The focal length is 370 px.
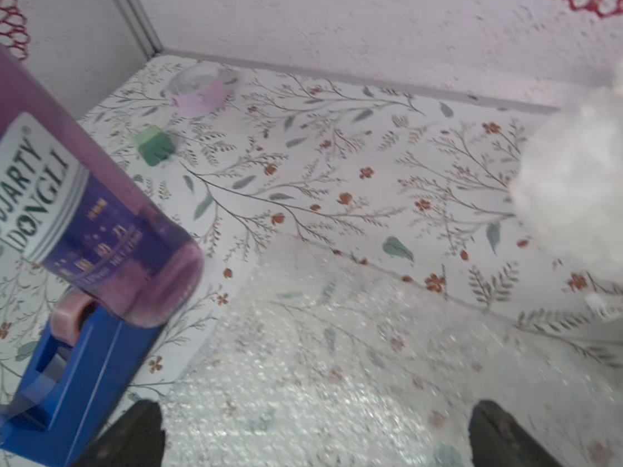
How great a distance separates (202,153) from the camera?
50.1 cm

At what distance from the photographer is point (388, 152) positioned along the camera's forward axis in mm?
427

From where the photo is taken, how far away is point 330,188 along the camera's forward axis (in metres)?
0.413

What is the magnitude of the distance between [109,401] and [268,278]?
161 millimetres

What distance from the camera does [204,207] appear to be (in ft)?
1.446

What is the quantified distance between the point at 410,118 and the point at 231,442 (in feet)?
1.218

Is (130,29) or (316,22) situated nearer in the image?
(316,22)

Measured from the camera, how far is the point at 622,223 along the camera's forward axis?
0.539 feet

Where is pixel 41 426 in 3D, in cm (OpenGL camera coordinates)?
(-19.7, -13.0, -28.2)

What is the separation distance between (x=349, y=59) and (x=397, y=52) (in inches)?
3.19

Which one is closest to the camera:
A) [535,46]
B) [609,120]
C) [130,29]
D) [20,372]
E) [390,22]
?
[609,120]

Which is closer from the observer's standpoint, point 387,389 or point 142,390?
point 387,389

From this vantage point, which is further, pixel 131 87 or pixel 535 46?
pixel 131 87

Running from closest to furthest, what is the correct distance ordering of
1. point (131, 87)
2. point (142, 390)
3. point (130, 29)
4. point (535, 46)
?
point (142, 390), point (535, 46), point (131, 87), point (130, 29)

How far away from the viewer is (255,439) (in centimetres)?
28.8

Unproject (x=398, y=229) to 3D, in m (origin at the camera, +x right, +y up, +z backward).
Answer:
(0.085, 0.005, -0.365)

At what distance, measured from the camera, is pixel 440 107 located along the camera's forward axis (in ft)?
1.483

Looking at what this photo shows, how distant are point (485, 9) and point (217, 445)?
1.590 ft

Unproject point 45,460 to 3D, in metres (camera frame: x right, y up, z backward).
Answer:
(-0.194, -0.153, -0.284)

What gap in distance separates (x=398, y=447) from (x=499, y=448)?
0.204 m

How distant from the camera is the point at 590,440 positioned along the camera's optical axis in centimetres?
24.3

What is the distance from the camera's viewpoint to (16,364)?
37.4 centimetres

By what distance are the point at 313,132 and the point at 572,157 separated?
343 millimetres
